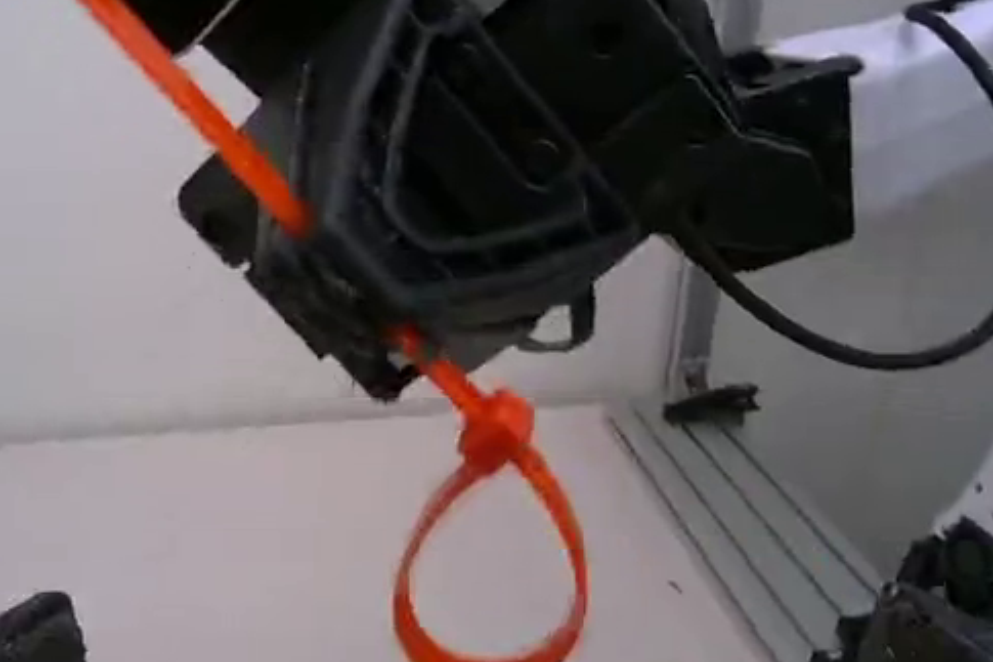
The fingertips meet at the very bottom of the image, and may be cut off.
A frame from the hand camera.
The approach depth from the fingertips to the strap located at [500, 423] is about 1.5 cm.
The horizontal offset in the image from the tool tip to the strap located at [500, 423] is 0.3 cm to the right.
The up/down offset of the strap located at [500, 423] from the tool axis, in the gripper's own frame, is 1.9 cm up.
